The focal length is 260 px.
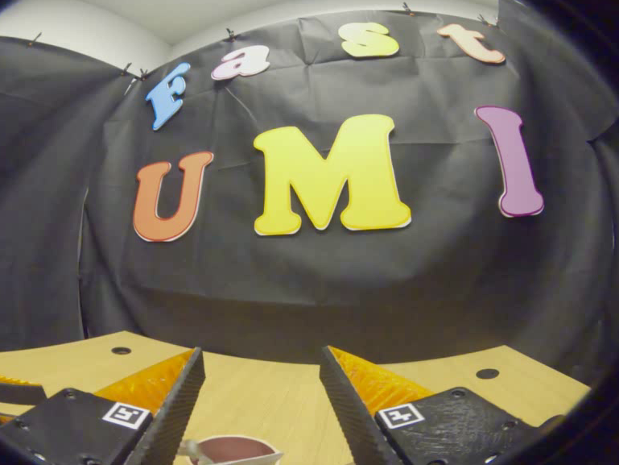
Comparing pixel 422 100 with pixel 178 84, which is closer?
pixel 422 100

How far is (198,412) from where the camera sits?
11.91 inches

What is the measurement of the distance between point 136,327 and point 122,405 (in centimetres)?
87.8

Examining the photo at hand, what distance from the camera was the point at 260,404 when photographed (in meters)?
0.35

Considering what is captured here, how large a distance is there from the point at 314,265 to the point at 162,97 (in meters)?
1.02

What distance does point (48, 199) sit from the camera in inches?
24.03

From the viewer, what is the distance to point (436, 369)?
0.45 metres

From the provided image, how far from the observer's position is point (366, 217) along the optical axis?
0.57 m

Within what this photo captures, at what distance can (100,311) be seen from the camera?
2.341ft

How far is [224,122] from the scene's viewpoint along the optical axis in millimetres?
729

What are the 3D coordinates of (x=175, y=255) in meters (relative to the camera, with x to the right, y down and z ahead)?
(-0.388, 0.078, 0.680)

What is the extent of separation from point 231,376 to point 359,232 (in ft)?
1.51

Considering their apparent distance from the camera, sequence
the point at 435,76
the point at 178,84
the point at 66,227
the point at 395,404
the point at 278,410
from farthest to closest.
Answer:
the point at 178,84, the point at 66,227, the point at 435,76, the point at 278,410, the point at 395,404

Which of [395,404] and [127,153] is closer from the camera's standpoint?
[395,404]

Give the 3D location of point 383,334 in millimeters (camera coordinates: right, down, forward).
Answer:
(176, 256, 530)

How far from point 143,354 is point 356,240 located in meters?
0.65

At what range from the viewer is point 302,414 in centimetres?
32.5

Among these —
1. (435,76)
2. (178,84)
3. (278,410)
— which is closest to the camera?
(278,410)

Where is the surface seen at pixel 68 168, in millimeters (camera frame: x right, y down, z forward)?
(-977, -317, 684)

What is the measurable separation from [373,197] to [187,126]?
0.69 metres

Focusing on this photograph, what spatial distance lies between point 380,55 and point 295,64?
29.0cm

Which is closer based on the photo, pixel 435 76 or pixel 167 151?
pixel 435 76

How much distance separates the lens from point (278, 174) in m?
0.64
